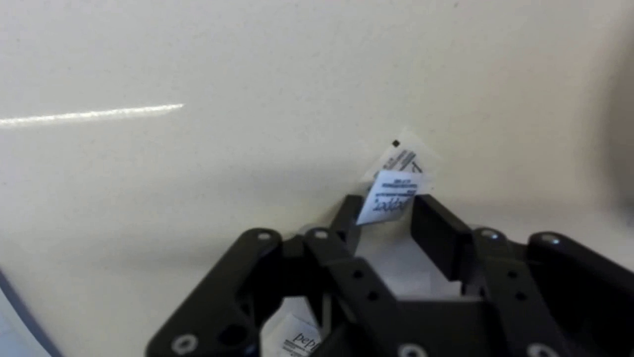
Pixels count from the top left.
(1) What's farther from the viewpoint: the surface at (427, 267) or the surface at (474, 145)?
Solution: The surface at (474, 145).
(2) How far is it from the surface at (498, 107) over to the pepper packet @ (394, 195), in centimeters?
Solution: About 5.7 centimetres.
(3) How much distance separates the camera from the pepper packet @ (394, 195), in centimeters?
Solution: About 15.8 centimetres.
(4) Estimate the camera's range to the surface at (498, 107). Report lengths in centimeters.
Solution: About 15.3 centimetres.
(5) Need depth of the surface at (328, 163) from the camera. Report lengths in centimeters.
Solution: About 15.7 centimetres.
(6) Estimate the real-world distance between the surface at (328, 163) and the surface at (230, 192). Report lengths in centimeters.
Solution: About 4.5 centimetres.
(7) Tell me the distance from the viewpoint to the surface at (619, 182). Report lengths in centimeters.
Solution: About 16.8 centimetres.
(8) If I'm looking through this camera, how far away is the surface at (230, 192), in centimeters?
Solution: About 15.9 centimetres.
